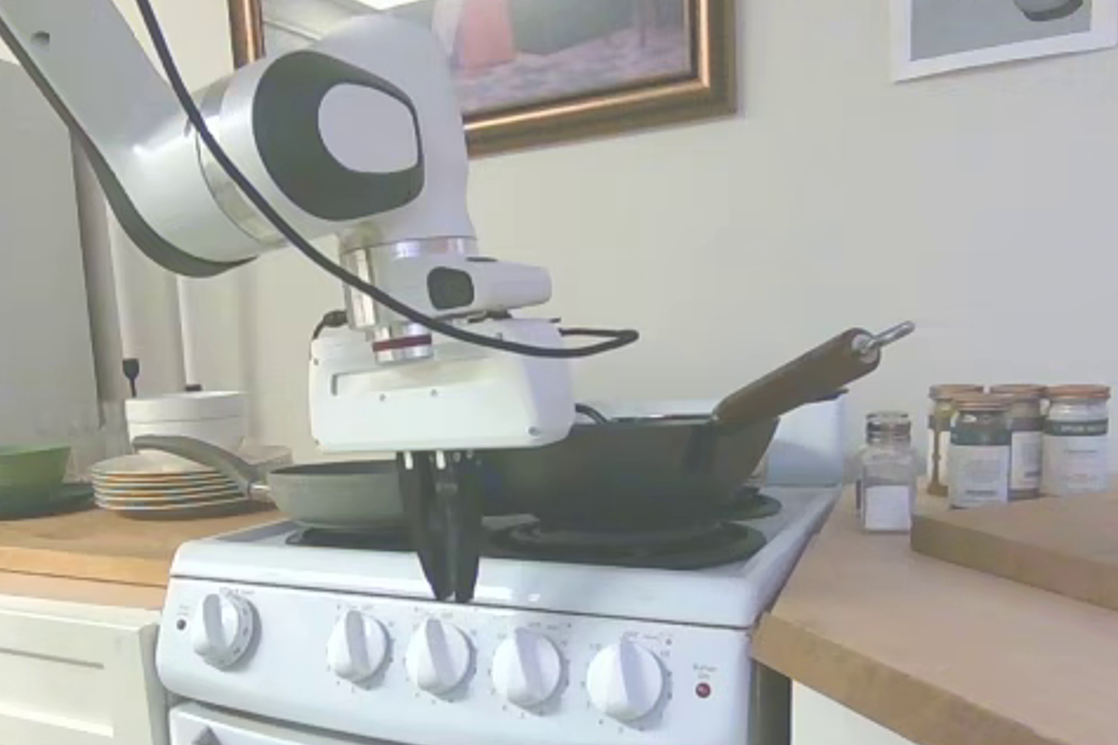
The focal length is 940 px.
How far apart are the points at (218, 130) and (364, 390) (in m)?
0.189
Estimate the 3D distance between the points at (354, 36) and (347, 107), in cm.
7.5
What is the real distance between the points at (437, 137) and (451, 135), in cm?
1.2
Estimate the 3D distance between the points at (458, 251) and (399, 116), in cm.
8.6
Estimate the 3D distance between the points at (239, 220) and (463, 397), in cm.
15.9
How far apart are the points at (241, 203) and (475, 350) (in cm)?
15.0
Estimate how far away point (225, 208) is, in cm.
49.6
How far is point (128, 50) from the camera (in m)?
0.520
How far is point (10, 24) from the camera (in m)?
0.479
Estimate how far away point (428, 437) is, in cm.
57.9
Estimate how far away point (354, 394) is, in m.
0.617
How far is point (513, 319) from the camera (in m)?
0.523
